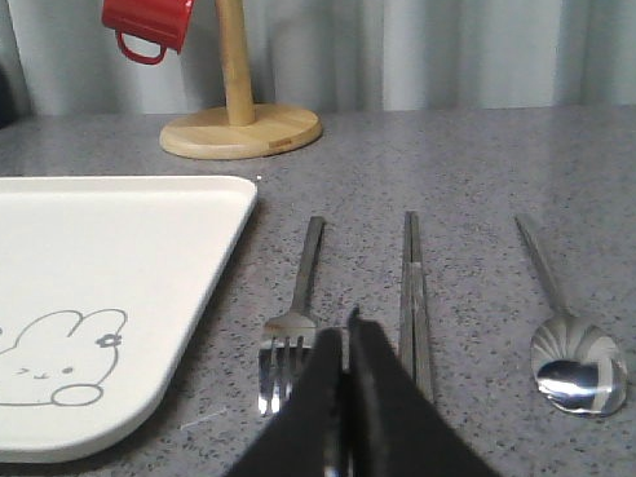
depth at the surface at column 535, row 283: 33.1 cm
line length the surface at column 247, row 274 to the surface at column 535, row 283: 15.4 cm
the surface at column 574, row 294 ↔ the surface at column 113, row 413 distance: 22.2 cm
farther one between the surface at column 113, row 413 and the surface at column 574, row 294: The surface at column 574, row 294
which nearer the surface at column 621, row 22 vs the surface at column 247, row 274: The surface at column 247, row 274
camera depth of the surface at column 588, row 363: 25.6 cm
